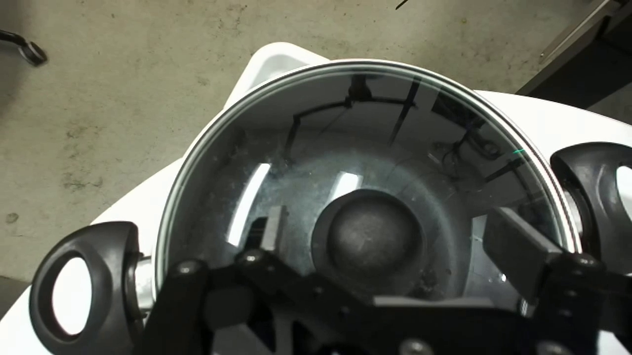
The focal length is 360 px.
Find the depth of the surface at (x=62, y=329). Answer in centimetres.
Roughly 21.2 cm from the viewpoint.
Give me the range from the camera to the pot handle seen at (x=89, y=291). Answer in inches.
Depth: 8.7 in.
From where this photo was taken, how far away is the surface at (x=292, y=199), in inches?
That's 9.9 in.
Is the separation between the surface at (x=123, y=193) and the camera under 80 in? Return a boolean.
true
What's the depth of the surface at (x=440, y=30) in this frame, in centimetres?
Depth: 125.3 cm.
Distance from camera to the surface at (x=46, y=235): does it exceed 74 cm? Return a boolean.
true
